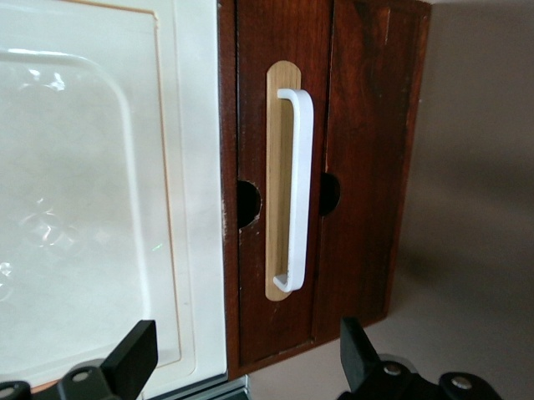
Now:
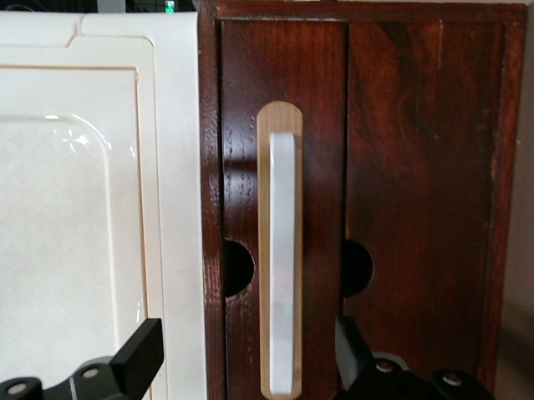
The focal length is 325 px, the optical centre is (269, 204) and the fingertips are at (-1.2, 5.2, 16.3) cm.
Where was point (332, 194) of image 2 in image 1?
[316, 138]
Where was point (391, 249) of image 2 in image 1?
[351, 178]
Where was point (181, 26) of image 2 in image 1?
out of view
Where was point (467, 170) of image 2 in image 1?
[395, 120]
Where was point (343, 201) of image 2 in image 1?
[323, 144]
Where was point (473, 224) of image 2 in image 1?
[395, 157]
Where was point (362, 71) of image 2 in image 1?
[341, 40]
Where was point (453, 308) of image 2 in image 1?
[381, 215]
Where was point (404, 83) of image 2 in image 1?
[365, 53]
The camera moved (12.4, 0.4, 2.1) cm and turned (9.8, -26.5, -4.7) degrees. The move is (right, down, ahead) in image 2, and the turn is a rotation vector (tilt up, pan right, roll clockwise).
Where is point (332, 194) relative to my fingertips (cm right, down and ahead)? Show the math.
Same point in image 1: (316, 138)
Lens distortion: small
Corrected for the turn = (316, 138) rotated by (-9.8, 26.5, 4.7) degrees = (496, 200)
Parallax in x = 496 - 332 = 164 px
Pixels from centre = 496 - 269 = 227 px
Depth = (focal length × move right - pixels from centre × move ahead) / parallax = (325 × 12.4 - 227 × 2.1) / 164 = (4030 - 476.7) / 164 = 3553.3 / 164 = 21.7 cm
Right of the camera = (x - centre x) × depth / focal length = (332 - 269) × 21.7 / 325 = 4.2 cm
Down from the camera = (y - centre y) × depth / focal length = (194 - 204) × 21.7 / 325 = -0.7 cm
Offset = (right, down, depth) - fingertips = (4.2, -0.7, 21.7) - (-1.2, 5.2, 16.3) = (5.4, -5.9, 5.4) cm
Between the fingers? no
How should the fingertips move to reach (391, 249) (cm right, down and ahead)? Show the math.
Same point in image 1: (351, 178)
Lens distortion: small
Corrected for the turn = (351, 178) rotated by (-9.8, 26.5, 4.7) degrees = (549, 252)
Parallax in x = 549 - 391 = 158 px
Pixels from centre = 549 - 269 = 280 px
Depth = (focal length × move right - pixels from centre × move ahead) / parallax = (325 × 12.4 - 280 × 2.1) / 158 = (4030 - 588) / 158 = 3442 / 158 = 21.8 cm
Right of the camera = (x - centre x) × depth / focal length = (391 - 269) × 21.8 / 325 = 8.2 cm
Down from the camera = (y - centre y) × depth / focal length = (249 - 204) × 21.8 / 325 = 3.0 cm
Offset = (right, down, depth) - fingertips = (8.2, 3.0, 21.8) - (-1.2, 5.2, 16.3) = (9.4, -2.2, 5.5) cm
Between the fingers? no
